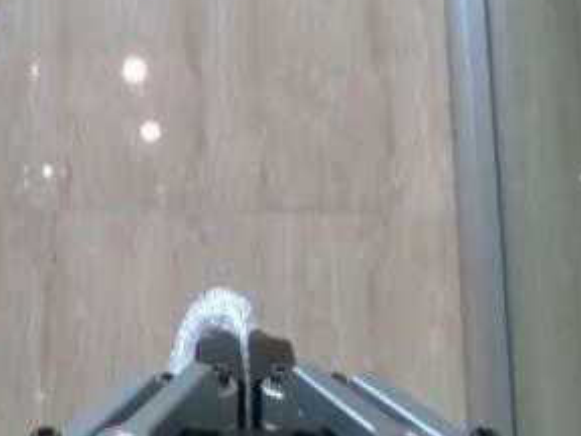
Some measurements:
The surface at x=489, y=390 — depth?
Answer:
About 26.8 in
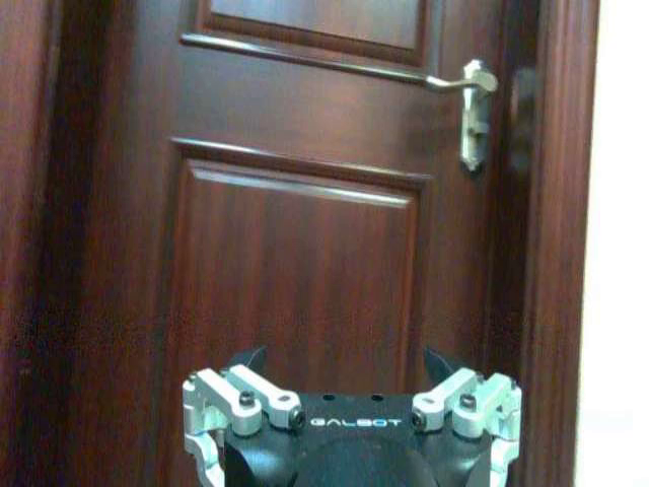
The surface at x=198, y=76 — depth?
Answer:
About 21.5 in
